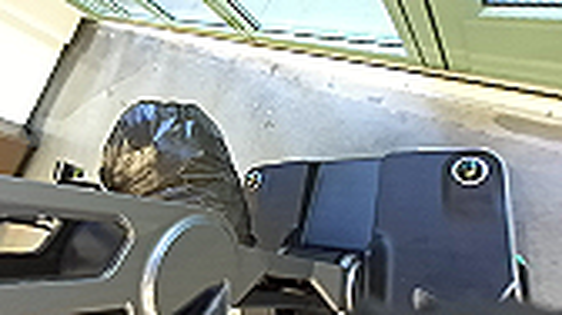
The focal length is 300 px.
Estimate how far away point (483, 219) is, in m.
0.54
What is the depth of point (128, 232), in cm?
25.1
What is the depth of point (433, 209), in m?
0.59
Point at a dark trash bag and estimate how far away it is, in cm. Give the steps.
Location: (165, 155)
Opposite edges: (114, 132), (238, 182)
Span in the image = sqrt((238 - 114)**2 + (182 - 132)**2) = 134 px
Physical span ~ 20.8 cm
Depth = focal length * physical span / span in the image = 300 * 20.8 / 134 = 46.6 cm
